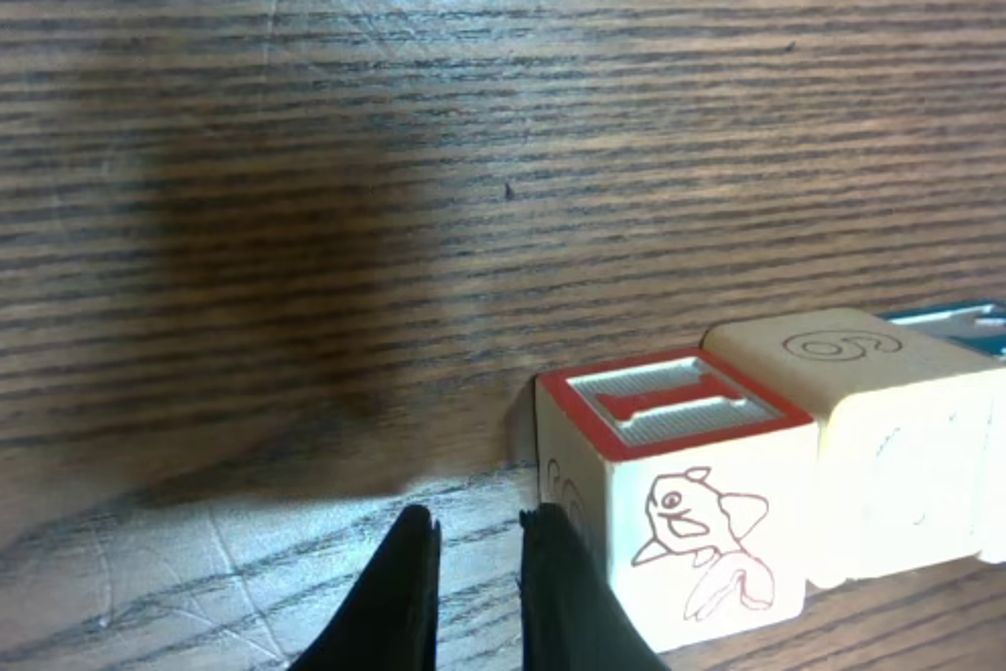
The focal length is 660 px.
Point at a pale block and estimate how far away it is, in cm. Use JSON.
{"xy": [897, 390], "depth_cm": 8.5}
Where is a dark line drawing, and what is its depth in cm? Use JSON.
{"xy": [702, 519], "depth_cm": 8.3}
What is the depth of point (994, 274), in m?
0.122
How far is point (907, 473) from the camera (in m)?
0.089
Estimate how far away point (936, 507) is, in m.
0.092
